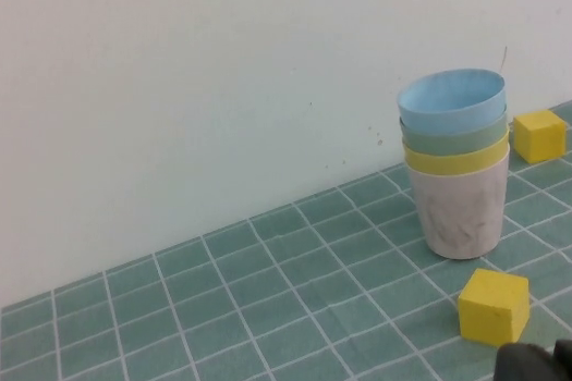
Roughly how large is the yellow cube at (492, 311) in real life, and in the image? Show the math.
Physical span ≈ 4.9 cm
Edge pixels: (486, 343), (501, 272)
Apparent span = √((501 - 486)² + (343 - 272)²) = 73 px
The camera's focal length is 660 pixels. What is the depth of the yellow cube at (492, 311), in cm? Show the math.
Distance = focal length × physical span / apparent span = 660 × 4.9 / 73 = 44.3 cm
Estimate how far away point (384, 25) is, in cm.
62.4
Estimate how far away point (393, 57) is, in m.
0.643
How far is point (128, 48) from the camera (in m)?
0.552
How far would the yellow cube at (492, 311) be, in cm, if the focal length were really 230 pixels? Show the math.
Distance = focal length × physical span / apparent span = 230 × 4.9 / 73 = 15.4 cm
